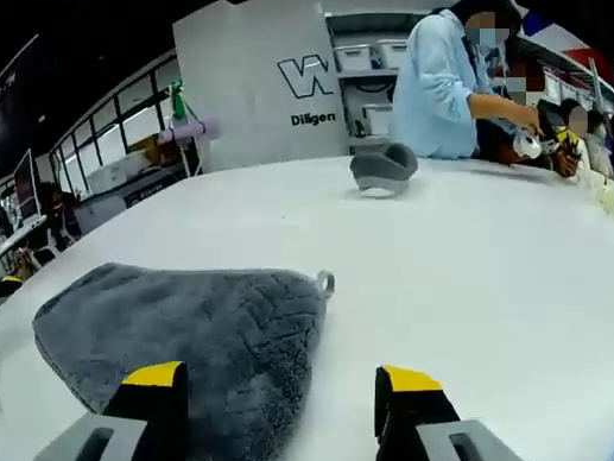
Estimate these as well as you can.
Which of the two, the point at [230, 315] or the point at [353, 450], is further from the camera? point at [230, 315]
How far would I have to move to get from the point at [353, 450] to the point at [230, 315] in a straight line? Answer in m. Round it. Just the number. 0.13
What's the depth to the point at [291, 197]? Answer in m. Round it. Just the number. 0.53
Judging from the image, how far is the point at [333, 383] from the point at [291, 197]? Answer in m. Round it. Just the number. 0.42
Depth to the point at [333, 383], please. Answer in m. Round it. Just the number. 0.15
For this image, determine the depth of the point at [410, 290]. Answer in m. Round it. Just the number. 0.22
